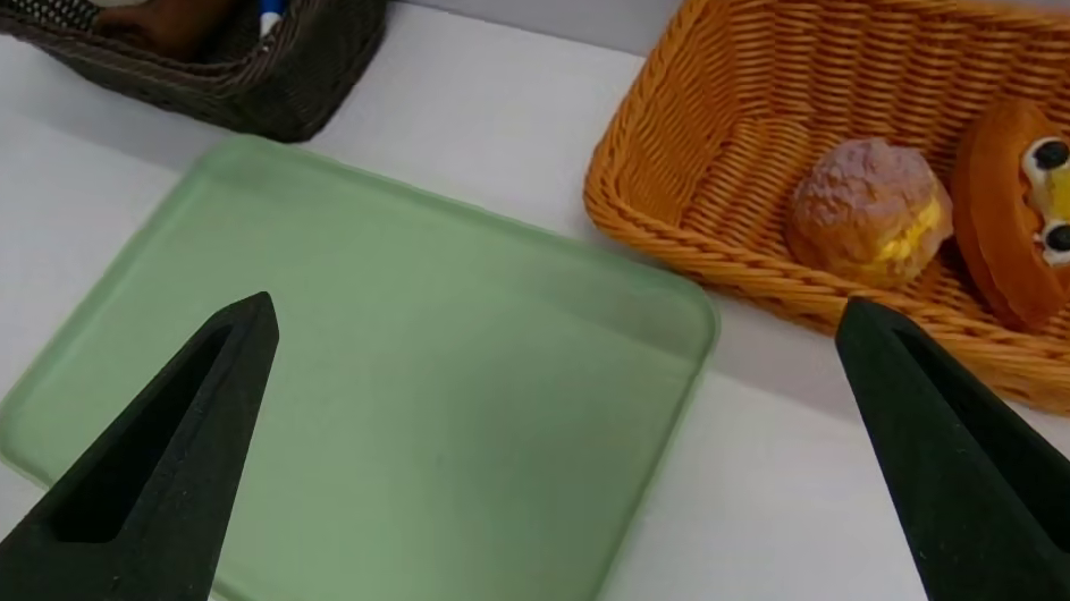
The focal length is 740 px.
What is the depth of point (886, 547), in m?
0.35
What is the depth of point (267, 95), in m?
0.45
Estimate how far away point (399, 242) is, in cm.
47.4
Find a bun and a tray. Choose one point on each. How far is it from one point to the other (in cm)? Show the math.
Bun: pixel (870, 216), depth ≈ 35.4 cm
Tray: pixel (491, 352), depth ≈ 42.6 cm
Offset across the image ≈ 19.5 cm
Depth offset = 42.6 − 35.4 = 7.2 cm
Total distance = √(offset across the image² + depth offset²) = √(19.5² + 7.2²) = 20.8 cm
